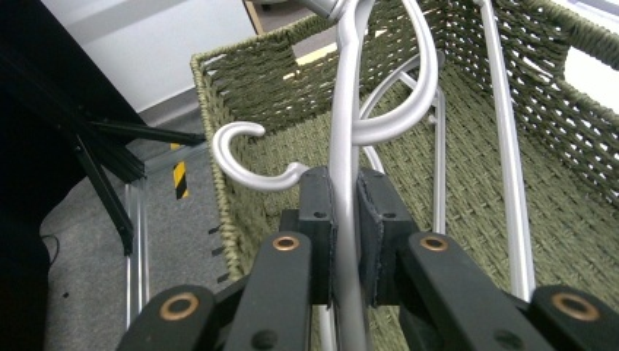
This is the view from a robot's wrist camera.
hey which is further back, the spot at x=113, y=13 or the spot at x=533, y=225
the spot at x=113, y=13
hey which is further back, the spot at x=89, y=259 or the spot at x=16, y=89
the spot at x=89, y=259
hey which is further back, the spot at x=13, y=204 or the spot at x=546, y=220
the spot at x=13, y=204
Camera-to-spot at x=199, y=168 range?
122.2 centimetres
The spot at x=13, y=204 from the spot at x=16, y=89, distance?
43.0 centimetres
